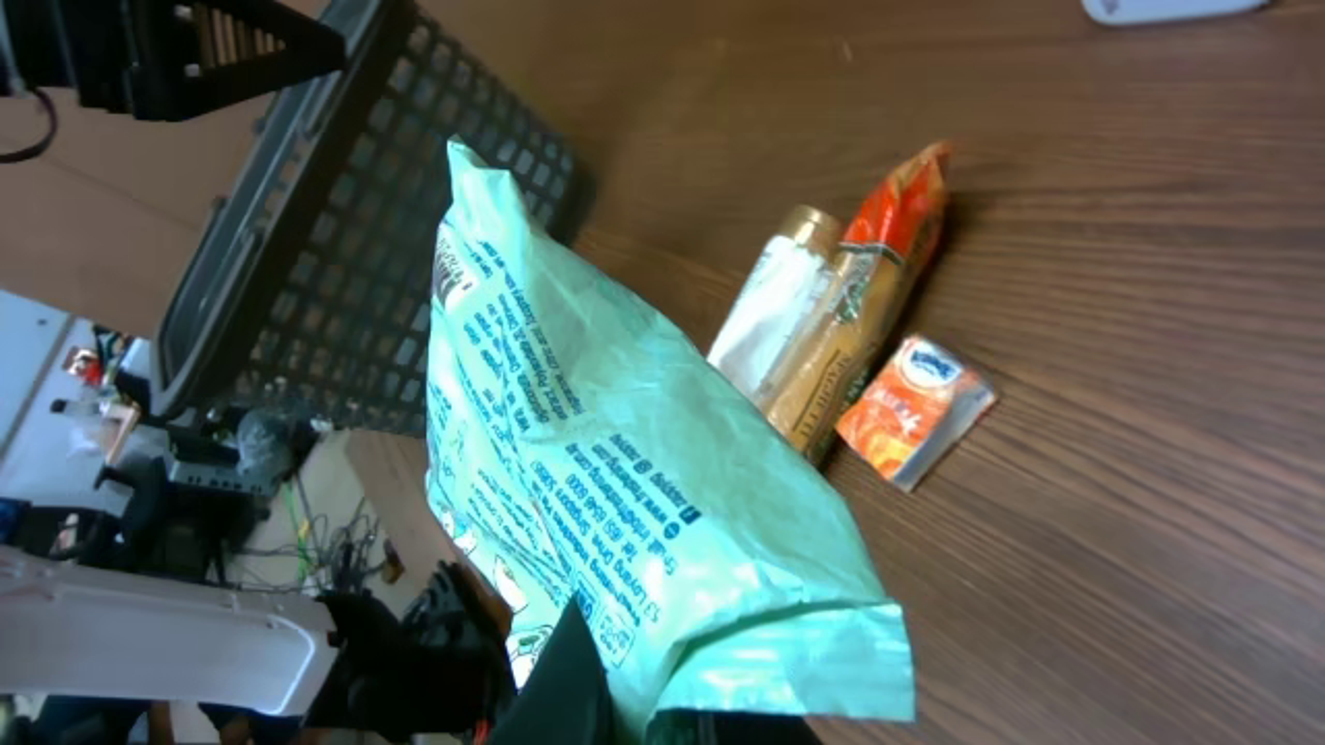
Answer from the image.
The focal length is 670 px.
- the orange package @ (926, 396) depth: 0.365 metres
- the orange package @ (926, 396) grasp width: 0.073 metres
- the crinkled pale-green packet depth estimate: 0.081 metres
